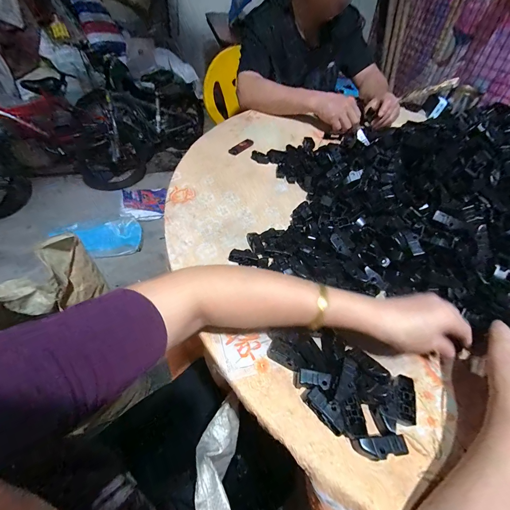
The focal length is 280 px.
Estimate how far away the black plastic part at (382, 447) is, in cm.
28.5
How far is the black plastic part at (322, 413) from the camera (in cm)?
30.6
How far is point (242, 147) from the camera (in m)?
0.684
